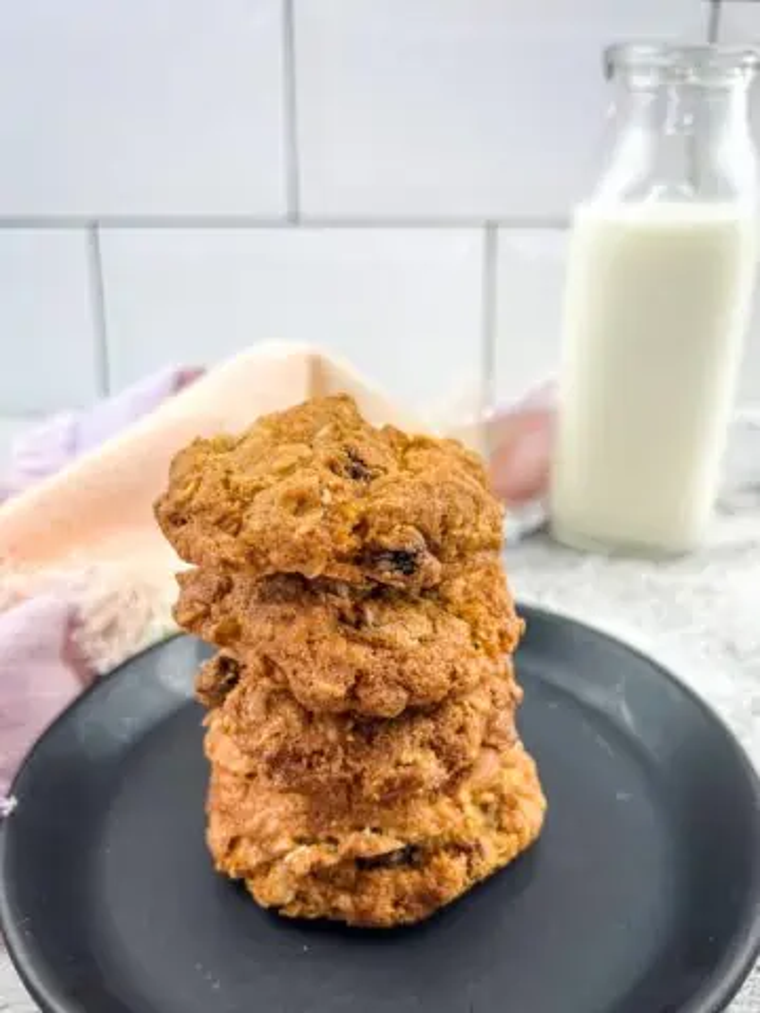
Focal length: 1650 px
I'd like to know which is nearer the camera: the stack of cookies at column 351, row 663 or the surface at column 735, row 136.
stack of cookies at column 351, row 663
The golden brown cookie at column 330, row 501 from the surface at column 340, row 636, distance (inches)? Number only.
1.1
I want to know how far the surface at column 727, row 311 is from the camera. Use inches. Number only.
19.4
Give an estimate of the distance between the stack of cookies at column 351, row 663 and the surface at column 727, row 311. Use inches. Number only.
8.4
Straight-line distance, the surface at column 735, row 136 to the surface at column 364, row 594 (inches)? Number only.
8.7
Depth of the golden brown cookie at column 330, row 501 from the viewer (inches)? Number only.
13.2
